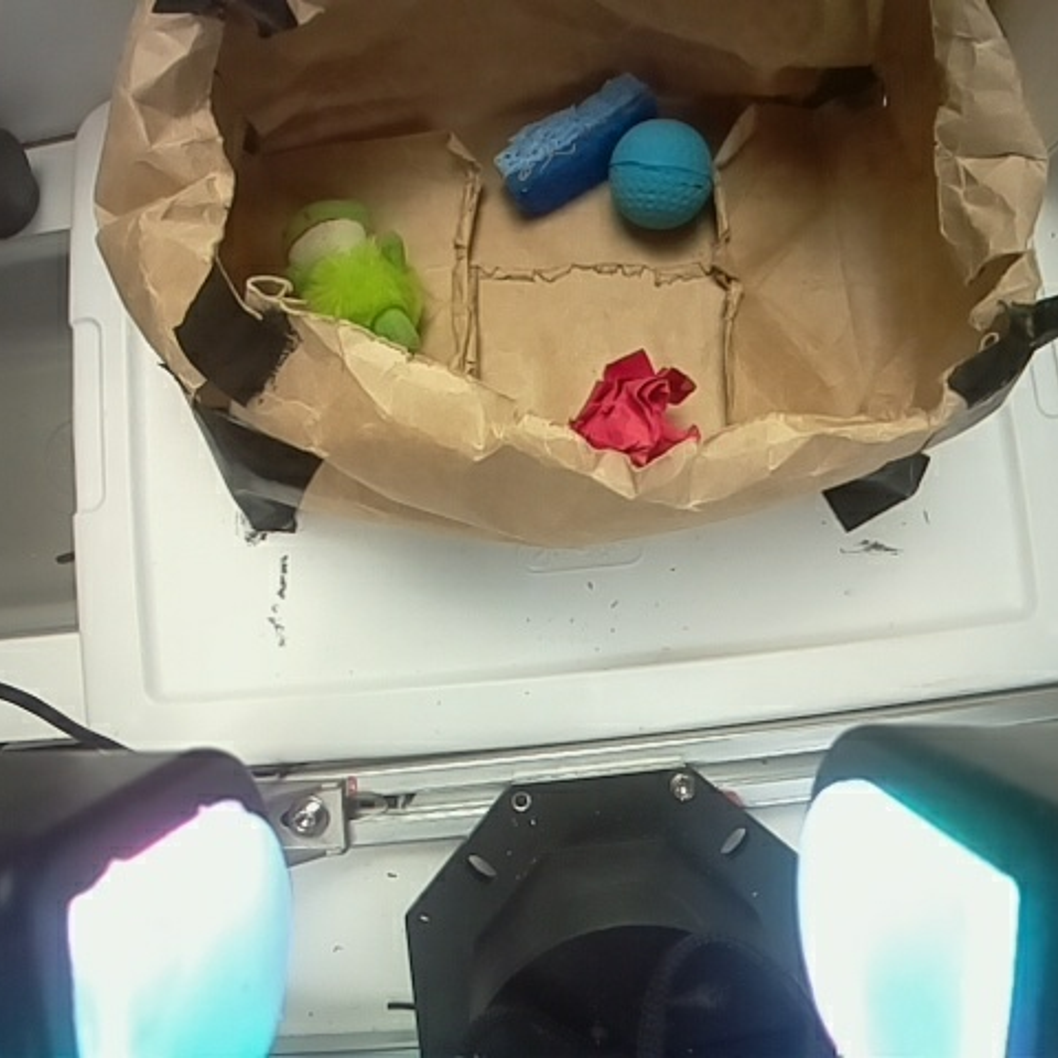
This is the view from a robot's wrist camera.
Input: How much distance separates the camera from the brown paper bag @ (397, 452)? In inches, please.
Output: Approx. 7 in
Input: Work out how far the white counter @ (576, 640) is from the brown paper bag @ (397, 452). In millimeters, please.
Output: Approx. 134 mm
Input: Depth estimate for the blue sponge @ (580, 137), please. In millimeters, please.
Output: Approx. 279 mm
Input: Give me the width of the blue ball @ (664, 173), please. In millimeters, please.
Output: Approx. 39 mm
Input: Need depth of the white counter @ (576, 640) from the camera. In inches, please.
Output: Approx. 11 in
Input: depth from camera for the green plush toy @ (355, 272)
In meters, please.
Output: Approx. 0.27 m
